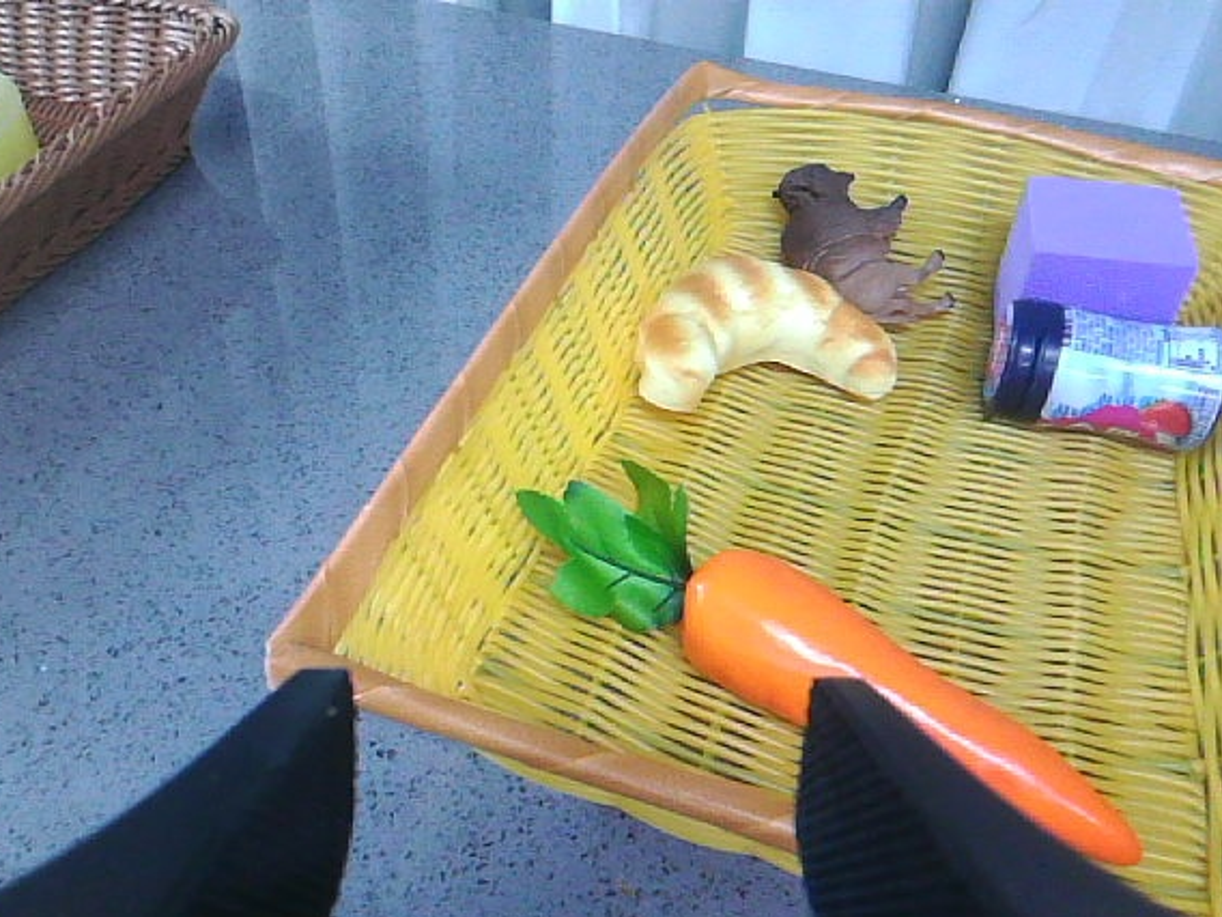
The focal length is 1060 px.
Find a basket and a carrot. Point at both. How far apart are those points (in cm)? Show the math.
Basket: at (1083, 575), depth: about 37.4 cm
Carrot: at (766, 629), depth: about 30.9 cm
Offset across the image: about 12.2 cm
Depth offset = 37.4 - 30.9 = 6.5 cm
Straight-line distance = sqrt(offset across the image^2 + depth offset^2) = sqrt(12.2^2 + 6.5^2) = 13.8 cm
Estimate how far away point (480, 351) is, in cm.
33.7
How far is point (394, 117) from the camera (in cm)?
60.3
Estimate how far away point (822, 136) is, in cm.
50.0
